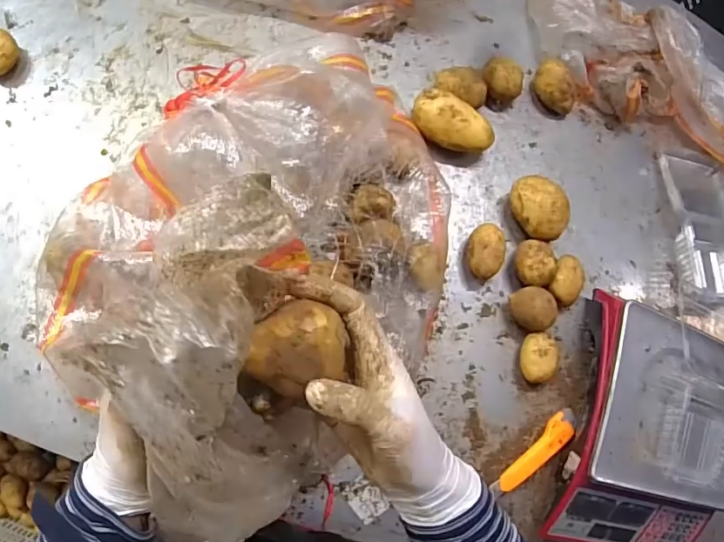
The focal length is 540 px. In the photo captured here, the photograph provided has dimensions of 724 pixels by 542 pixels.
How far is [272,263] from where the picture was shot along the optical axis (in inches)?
10.68

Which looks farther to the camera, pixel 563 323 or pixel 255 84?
pixel 563 323

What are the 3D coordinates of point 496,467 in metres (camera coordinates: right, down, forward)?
(0.181, 0.242, 0.638)

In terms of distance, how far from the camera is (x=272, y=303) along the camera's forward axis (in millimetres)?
285

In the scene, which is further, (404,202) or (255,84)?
(404,202)

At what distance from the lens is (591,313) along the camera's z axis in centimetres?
71.3

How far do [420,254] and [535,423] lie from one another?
0.272 m

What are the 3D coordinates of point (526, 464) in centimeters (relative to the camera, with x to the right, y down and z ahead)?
(21.9, 23.6, 63.0)

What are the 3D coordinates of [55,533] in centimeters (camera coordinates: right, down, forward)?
(-19.0, 16.9, 27.1)

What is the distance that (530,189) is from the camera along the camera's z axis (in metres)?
0.672

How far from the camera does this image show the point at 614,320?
2.059ft

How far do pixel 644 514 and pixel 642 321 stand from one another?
0.853 ft

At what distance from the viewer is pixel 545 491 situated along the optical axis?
65.4 cm

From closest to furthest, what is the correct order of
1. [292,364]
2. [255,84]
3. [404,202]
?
[292,364], [255,84], [404,202]

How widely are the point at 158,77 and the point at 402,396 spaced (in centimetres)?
58.2

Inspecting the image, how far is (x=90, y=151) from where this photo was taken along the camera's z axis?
628mm

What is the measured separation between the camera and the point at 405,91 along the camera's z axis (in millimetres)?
731

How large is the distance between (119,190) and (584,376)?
65.2cm

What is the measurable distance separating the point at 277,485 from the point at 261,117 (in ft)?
1.144

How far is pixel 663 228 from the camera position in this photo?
0.782 meters

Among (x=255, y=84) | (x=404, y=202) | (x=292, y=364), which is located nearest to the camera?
(x=292, y=364)

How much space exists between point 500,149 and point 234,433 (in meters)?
0.594
